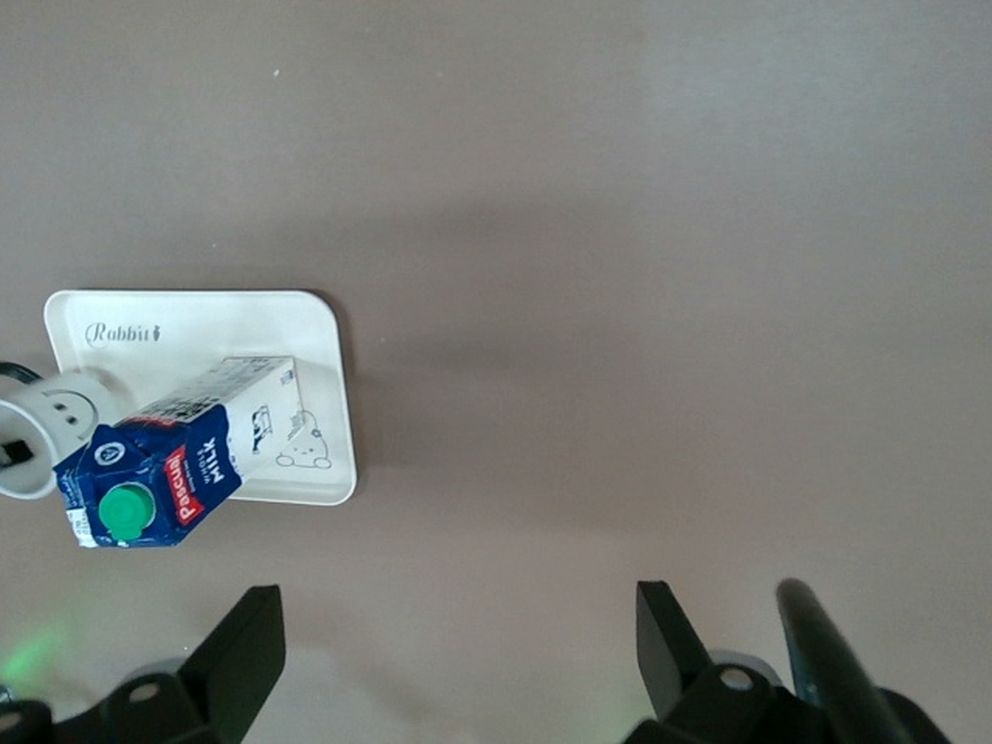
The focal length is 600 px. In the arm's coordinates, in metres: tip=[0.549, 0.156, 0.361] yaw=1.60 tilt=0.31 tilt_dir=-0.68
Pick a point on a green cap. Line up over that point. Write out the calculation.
Green cap: pixel (129, 504)
Where the gripper would land: (571, 297)
Gap right in the picture ≈ -0.269 m
Gap up in the picture ≈ -0.100 m
Picture right, in the arm's axes = (cos(yaw), sin(yaw)) = (cos(1.60), sin(1.60)) = (-0.029, 1.000)
Picture up, in the arm's axes = (-sin(yaw), cos(yaw)) = (-1.000, -0.029)
Move = gap right * picture right + gap up * picture up = -0.269 * (-0.029, 1.000) + (-0.100) * (-1.000, -0.029) = (0.108, -0.266) m
Goal = tip + move = (0.549, 0.156) + (0.108, -0.266) = (0.657, -0.110) m
Length of the move = sqrt(0.108^2 + (-0.266)^2) = 0.287 m
Lined up already (within 0.02 m)? 0.287 >= 0.02, so no
